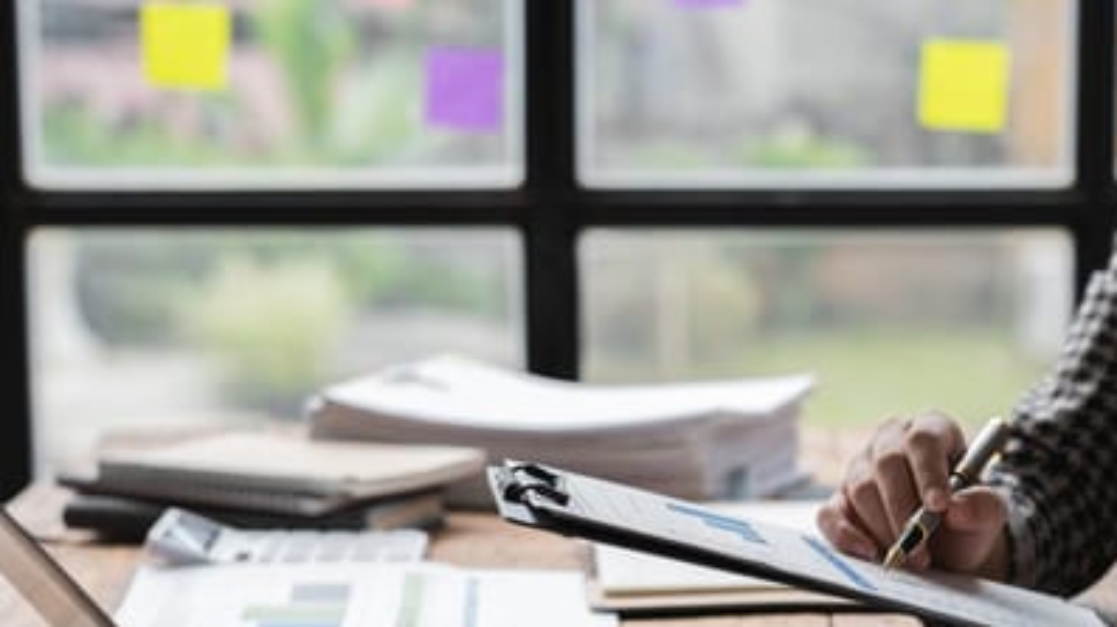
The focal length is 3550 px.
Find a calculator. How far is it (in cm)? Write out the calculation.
Position in the image: (274, 544)
Edges: (144, 541), (426, 546)
Apparent size = √((426 − 144)² + (546 − 541)²) = 282 px
True size ≈ 14.3 cm
Distance = focal length × true size / apparent size = 3550 × 14.3 / 282 = 180.0 cm
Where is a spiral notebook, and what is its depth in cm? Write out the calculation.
Position in the image: (279, 470)
Edges: (94, 476), (482, 465)
Apparent size = √((482 − 94)² + (476 − 465)²) = 388 px
True size ≈ 20.7 cm
Distance = focal length × true size / apparent size = 3550 × 20.7 / 388 = 189.4 cm
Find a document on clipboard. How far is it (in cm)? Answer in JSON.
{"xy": [803, 563], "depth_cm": 136.7}
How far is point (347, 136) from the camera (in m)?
2.477
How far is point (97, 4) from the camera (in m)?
2.443
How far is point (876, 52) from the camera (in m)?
2.478
